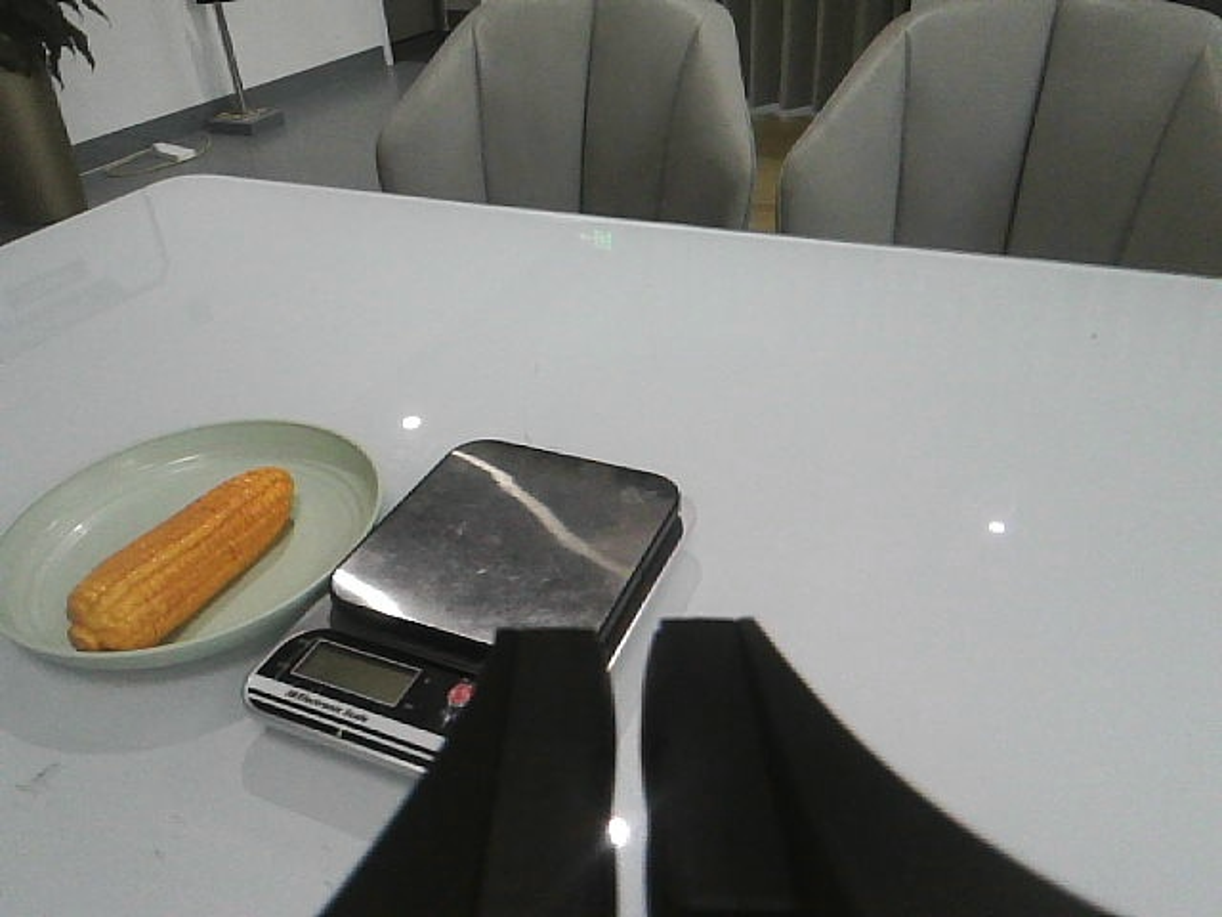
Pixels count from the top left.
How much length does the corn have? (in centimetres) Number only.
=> 12.6
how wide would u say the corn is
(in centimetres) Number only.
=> 4.5
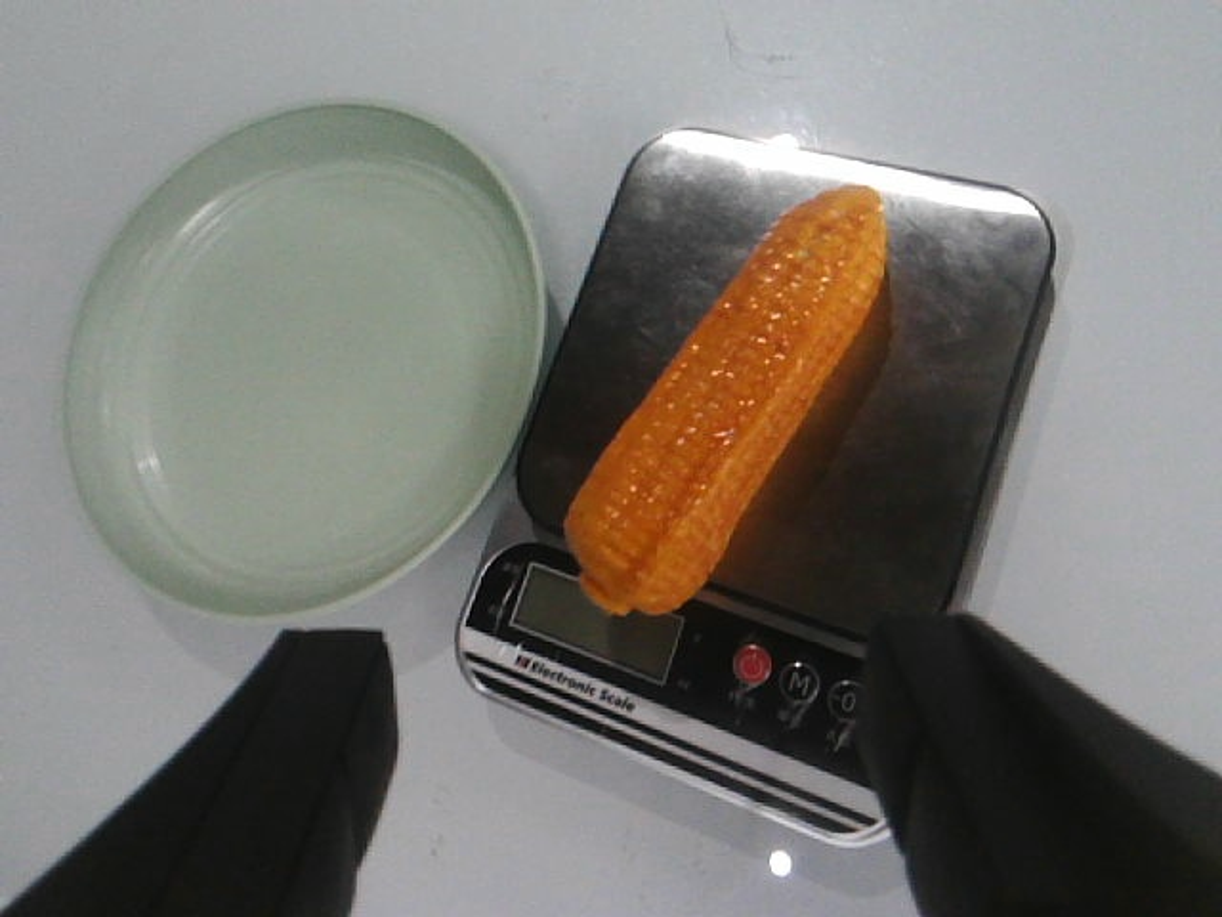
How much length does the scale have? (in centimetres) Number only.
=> 19.7
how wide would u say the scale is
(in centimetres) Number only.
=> 13.8
